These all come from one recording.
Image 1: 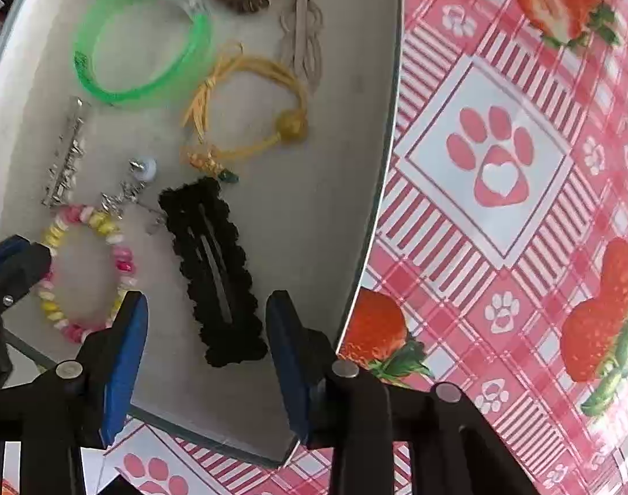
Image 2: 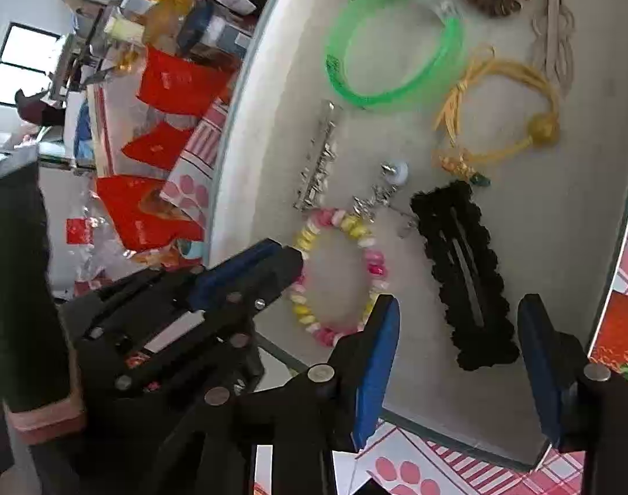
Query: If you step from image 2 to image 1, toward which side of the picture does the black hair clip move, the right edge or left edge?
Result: left edge
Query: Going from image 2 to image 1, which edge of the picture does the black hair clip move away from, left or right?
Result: right
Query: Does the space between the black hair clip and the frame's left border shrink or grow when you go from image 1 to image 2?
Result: grow
